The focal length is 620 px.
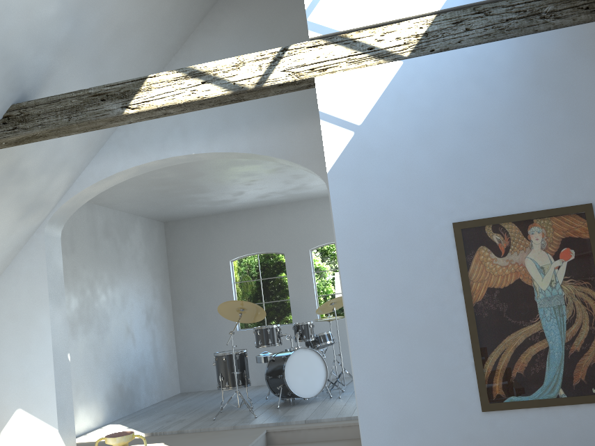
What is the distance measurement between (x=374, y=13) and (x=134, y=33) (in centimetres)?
200

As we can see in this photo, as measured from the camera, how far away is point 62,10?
4007 millimetres

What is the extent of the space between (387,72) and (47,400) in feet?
13.0

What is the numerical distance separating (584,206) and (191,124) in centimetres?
320

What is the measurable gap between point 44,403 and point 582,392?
13.9 ft

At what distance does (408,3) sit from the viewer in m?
3.71

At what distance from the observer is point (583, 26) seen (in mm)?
3505

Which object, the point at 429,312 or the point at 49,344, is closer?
the point at 429,312

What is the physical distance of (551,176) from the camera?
345 cm

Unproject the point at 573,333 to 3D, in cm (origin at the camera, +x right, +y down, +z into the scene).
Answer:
(147, 59, 334)

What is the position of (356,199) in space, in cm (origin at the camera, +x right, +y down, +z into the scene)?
(35, -14, 365)

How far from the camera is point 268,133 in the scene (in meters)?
5.14

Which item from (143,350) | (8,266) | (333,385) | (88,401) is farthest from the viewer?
(143,350)

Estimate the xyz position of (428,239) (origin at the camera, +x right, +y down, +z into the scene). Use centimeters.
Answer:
(75, 9, 354)

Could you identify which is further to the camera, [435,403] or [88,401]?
[88,401]

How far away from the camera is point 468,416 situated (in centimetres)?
340

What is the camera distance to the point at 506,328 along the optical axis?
3407 millimetres

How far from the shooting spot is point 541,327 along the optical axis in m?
3.37

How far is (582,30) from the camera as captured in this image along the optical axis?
3.50 meters

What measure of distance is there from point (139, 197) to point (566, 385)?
6.32 meters

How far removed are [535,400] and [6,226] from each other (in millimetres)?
4188

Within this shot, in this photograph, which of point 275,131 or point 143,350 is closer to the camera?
point 275,131

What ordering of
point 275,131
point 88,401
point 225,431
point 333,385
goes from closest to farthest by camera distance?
point 275,131
point 225,431
point 88,401
point 333,385
